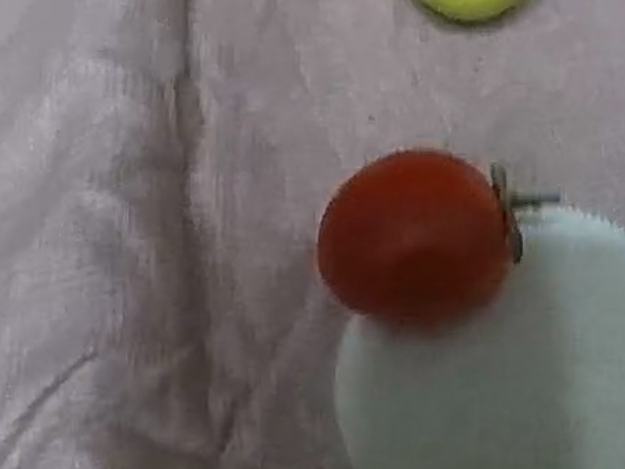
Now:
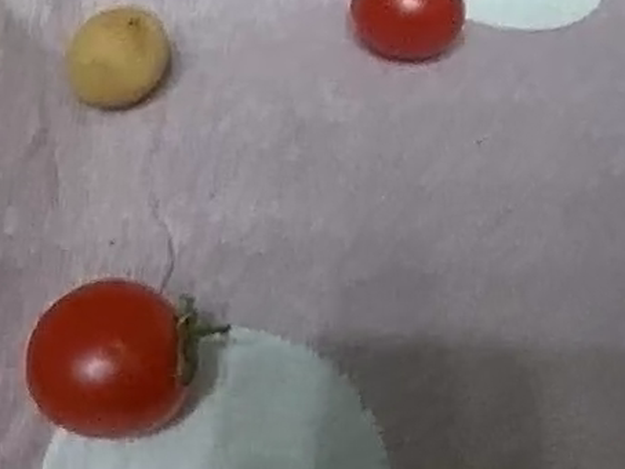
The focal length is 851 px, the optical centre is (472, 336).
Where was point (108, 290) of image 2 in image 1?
[417, 159]
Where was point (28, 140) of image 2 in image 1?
[258, 14]
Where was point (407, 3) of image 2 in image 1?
out of view
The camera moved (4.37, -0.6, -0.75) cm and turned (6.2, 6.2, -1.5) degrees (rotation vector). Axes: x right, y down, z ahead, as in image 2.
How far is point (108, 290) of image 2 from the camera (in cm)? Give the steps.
Same point in image 1: (417, 159)
Lens distortion: too large to triangulate
Depth ≈ 14.6 cm
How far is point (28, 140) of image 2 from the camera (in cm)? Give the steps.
Same point in image 1: (258, 14)
Lens distortion: too large to triangulate
Depth ≈ 18.4 cm
